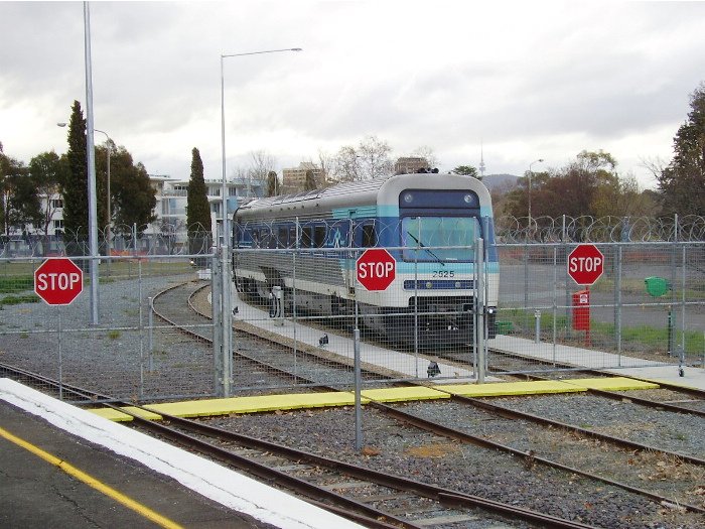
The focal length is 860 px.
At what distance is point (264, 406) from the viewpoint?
12.3 meters

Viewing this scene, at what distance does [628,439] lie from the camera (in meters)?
10.5

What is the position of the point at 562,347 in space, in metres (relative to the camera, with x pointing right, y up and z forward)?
(4.51, -1.77, 18.41)

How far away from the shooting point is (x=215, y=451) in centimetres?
962

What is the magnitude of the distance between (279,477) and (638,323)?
1245 centimetres

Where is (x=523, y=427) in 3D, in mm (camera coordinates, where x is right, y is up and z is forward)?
(2252, -2152, 11312)

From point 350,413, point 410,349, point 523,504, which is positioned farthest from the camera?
point 410,349

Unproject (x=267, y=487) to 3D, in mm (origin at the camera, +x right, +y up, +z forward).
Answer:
(-696, -1820, 7012)

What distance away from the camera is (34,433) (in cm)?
887

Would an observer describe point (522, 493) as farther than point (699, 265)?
No

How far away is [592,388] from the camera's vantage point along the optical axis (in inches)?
545

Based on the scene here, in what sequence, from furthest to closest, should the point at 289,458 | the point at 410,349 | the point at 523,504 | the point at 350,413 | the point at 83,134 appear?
the point at 83,134 → the point at 410,349 → the point at 350,413 → the point at 289,458 → the point at 523,504

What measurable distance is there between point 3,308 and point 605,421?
11.5m

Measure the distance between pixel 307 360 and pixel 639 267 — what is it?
7655 mm

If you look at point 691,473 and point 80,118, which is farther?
point 80,118

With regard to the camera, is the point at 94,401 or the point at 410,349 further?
the point at 410,349

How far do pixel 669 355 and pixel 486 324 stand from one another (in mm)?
5508

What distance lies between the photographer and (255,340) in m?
18.1

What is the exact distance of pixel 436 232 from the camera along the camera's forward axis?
17.7 metres

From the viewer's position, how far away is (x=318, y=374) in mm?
15062

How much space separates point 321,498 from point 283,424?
342 cm

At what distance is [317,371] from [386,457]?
5.74m

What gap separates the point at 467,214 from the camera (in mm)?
18000
